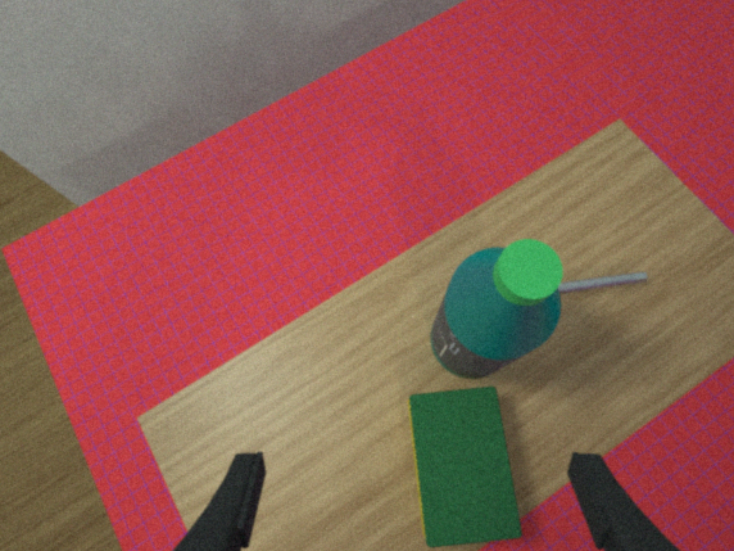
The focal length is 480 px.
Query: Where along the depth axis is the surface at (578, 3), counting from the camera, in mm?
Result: Roughly 505 millimeters
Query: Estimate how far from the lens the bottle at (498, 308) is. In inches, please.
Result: Roughly 9.7 inches
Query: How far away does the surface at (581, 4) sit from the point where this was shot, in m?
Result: Roughly 0.505 meters
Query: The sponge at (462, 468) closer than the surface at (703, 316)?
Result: Yes
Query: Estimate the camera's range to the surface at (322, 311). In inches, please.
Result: Roughly 16.3 inches
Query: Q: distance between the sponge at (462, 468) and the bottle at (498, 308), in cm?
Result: Roughly 14.5 centimeters
